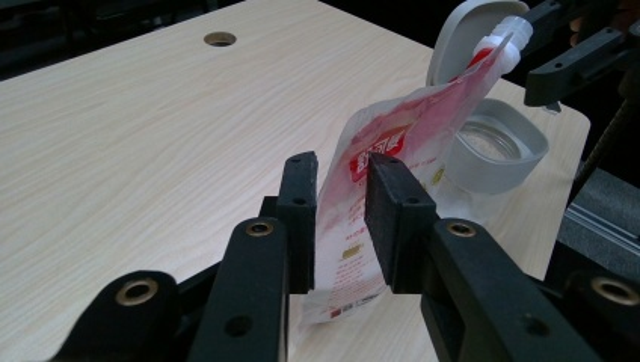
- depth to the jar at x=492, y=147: 28.5 centimetres.
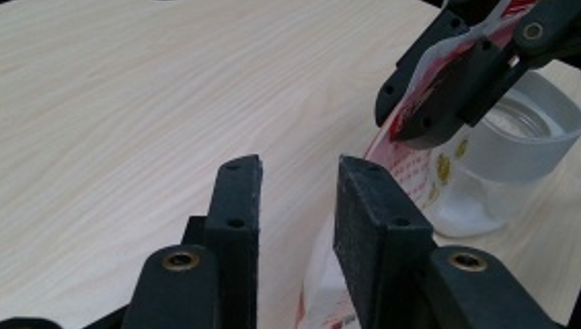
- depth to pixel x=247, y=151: 37.2 centimetres.
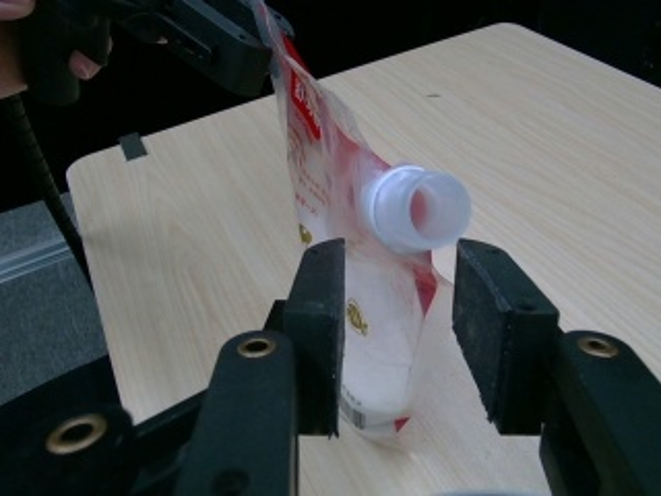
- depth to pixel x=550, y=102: 46.7 centimetres.
